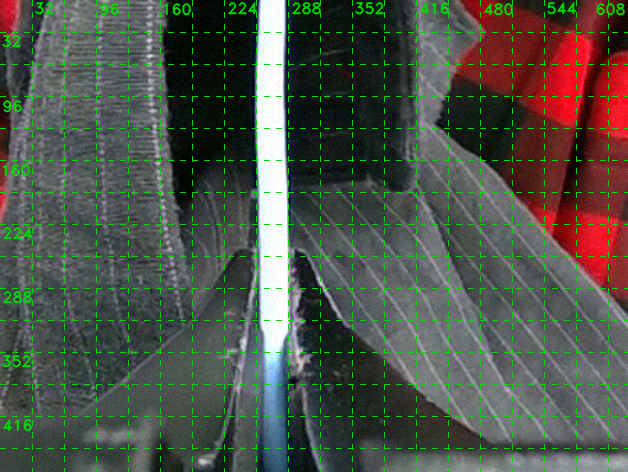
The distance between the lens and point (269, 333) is 4 in.
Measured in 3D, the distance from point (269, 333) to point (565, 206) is 12 in.
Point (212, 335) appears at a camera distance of 4 in.
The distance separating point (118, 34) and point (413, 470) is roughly 4 in.
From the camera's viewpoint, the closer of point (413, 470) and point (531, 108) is point (413, 470).
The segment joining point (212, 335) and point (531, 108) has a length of 12 in.
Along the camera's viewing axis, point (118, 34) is 5 in out.
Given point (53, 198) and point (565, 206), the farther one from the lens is point (565, 206).
